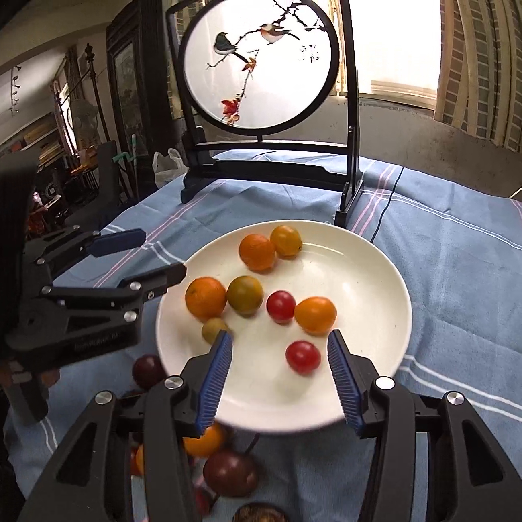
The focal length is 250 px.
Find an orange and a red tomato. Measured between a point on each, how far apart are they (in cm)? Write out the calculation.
Orange: pixel (204, 294), depth ≈ 23.5 cm
Red tomato: pixel (302, 354), depth ≈ 19.4 cm
Gap in the image plane ≈ 10.4 cm
Depth gap = 23.5 − 19.4 = 4.1 cm
Straight-line distance = √(gap in the image plane² + depth gap²) = √(10.4² + 4.1²) = 11.2 cm
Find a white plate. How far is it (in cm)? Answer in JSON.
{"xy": [338, 265], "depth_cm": 29.2}
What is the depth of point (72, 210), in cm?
252.4
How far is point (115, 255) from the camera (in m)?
0.376
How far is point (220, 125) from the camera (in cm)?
39.6
